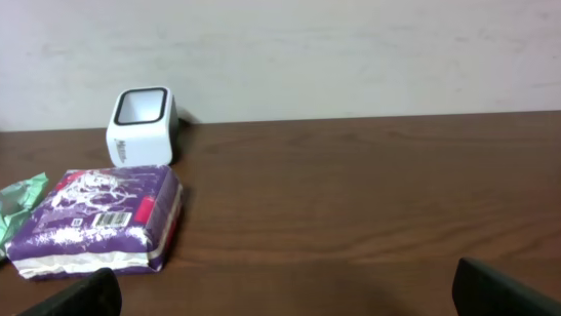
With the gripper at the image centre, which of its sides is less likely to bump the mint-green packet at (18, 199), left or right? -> Right.
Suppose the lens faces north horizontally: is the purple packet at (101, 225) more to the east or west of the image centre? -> West.
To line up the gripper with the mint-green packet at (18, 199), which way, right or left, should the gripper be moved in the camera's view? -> Left.
